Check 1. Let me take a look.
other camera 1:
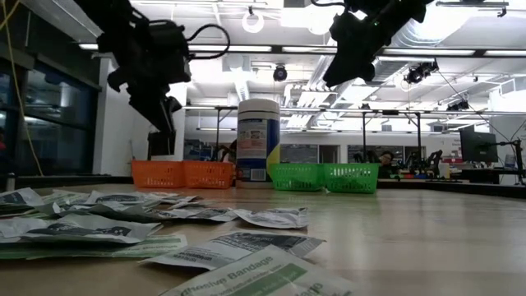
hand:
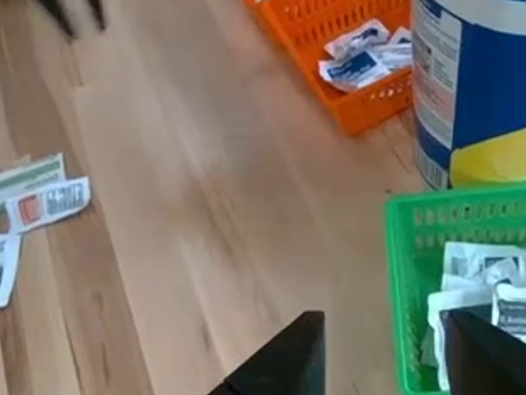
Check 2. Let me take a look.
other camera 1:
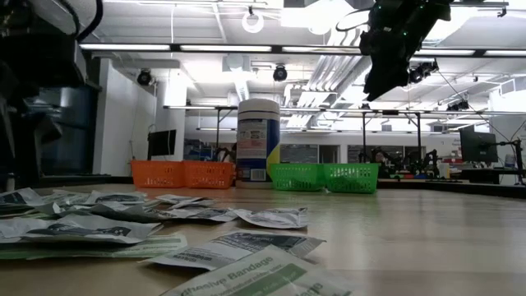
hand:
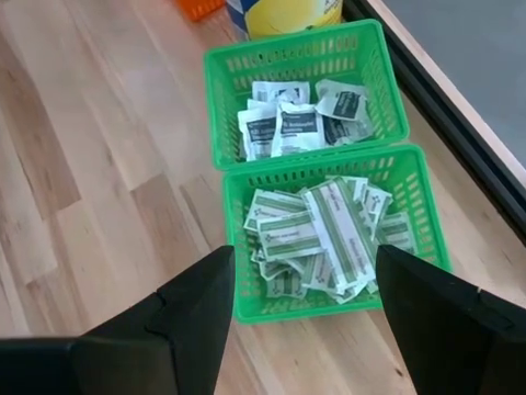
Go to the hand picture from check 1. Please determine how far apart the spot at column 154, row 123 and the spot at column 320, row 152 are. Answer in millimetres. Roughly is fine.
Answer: 137 millimetres.
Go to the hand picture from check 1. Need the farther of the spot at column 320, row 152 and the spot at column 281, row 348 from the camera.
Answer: The spot at column 320, row 152.
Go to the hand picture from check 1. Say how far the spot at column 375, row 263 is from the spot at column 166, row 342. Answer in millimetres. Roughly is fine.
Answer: 142 millimetres.
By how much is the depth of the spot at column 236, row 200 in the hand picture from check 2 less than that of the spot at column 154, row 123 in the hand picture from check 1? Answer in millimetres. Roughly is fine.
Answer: 169 millimetres.
